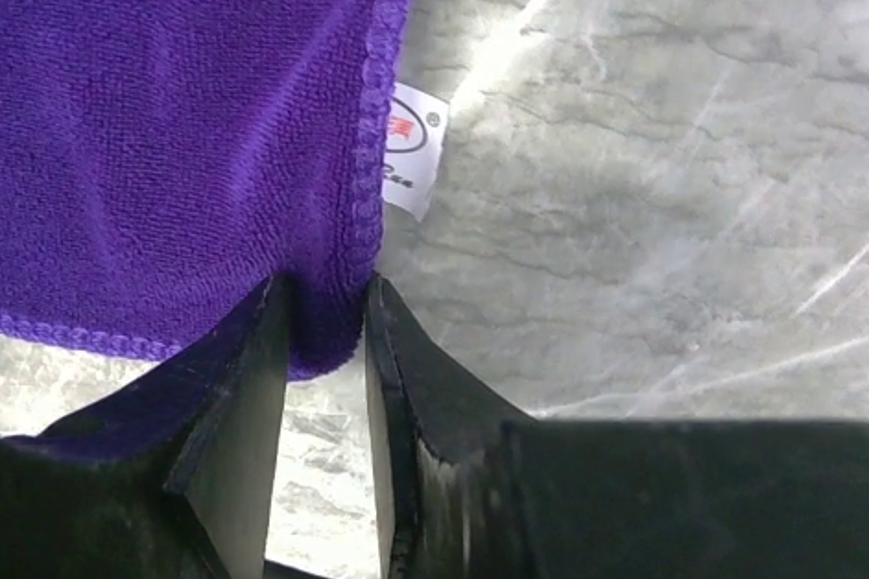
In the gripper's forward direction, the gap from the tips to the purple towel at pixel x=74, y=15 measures 2.7 centimeters.
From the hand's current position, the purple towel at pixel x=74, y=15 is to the left.
